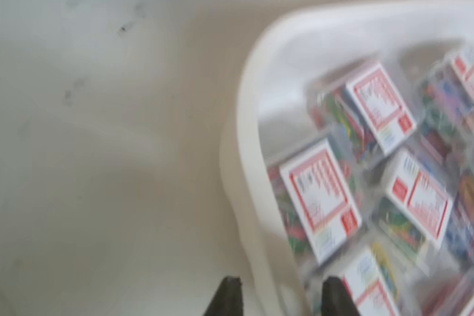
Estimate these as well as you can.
[request] fingers to the paper clips at (321, 201) how far
No need to be exact. Spell it out.
[reply] five centimetres
